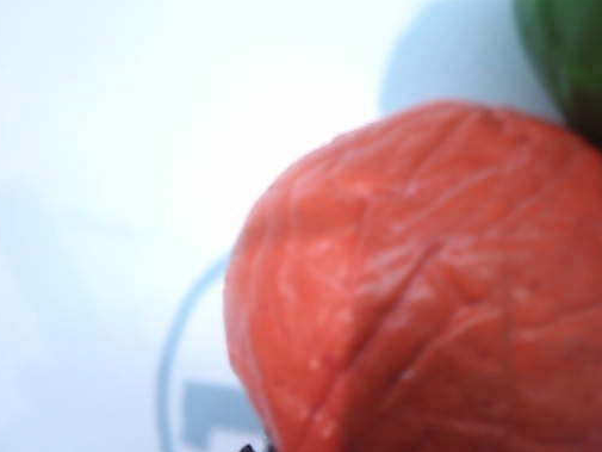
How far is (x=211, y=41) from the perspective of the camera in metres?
0.136

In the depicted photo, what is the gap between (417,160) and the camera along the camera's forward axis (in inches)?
3.37

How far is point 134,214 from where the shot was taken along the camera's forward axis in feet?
0.489

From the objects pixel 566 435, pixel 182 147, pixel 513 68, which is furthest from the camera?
pixel 182 147

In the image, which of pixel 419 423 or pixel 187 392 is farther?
pixel 187 392

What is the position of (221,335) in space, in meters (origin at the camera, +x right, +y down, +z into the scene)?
(-0.022, 0.030, 0.146)

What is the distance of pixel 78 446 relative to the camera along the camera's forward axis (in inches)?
6.50

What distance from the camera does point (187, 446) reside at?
0.154 metres

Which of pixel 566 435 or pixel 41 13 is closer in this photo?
pixel 566 435

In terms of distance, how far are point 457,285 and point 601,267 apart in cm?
2.0

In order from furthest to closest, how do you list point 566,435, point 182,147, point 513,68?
point 182,147 → point 513,68 → point 566,435

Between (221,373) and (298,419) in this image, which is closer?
(298,419)

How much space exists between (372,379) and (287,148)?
0.244 feet

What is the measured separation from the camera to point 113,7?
14.2cm

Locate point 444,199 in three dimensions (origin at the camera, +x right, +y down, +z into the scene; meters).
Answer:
(0.021, -0.004, 0.080)

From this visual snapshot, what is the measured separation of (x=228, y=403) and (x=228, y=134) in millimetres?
73

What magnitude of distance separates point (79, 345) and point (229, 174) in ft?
0.230

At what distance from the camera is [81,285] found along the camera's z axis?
0.157 m

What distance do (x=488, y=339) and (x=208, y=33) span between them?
0.102 m

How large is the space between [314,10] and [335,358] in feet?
0.286

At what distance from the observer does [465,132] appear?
0.290ft

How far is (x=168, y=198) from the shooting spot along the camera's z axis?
146 millimetres

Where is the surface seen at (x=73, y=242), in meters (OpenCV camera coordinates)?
(-0.065, 0.005, 0.156)
